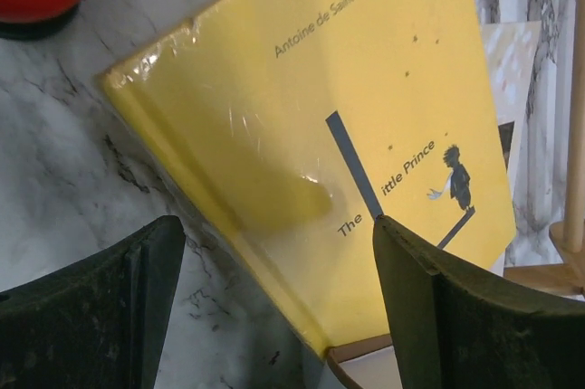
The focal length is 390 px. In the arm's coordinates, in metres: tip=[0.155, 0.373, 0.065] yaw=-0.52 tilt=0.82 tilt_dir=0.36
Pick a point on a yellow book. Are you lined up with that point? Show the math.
Yellow book: at (305, 104)
Going straight down, the gripper lands at: (276, 224)
Gap right in the picture: about 0.009 m
Gap up in the picture: about 0.045 m
Picture right, in the arm's axes = (cos(yaw), sin(yaw)) = (cos(-0.52), sin(-0.52)) = (0.868, -0.497)
Picture up, in the arm's axes = (-sin(yaw), cos(yaw)) = (0.497, 0.868)
Move = gap right * picture right + gap up * picture up = 0.009 * (0.868, -0.497) + 0.045 * (0.497, 0.868) = (0.030, 0.035) m
Target = tip + move = (0.155, 0.373) + (0.030, 0.035) = (0.185, 0.408) m
Length of the move = sqrt(0.030^2 + 0.035^2) = 0.046 m
Lined up (within 0.02 m)? 0.046 >= 0.02, so no
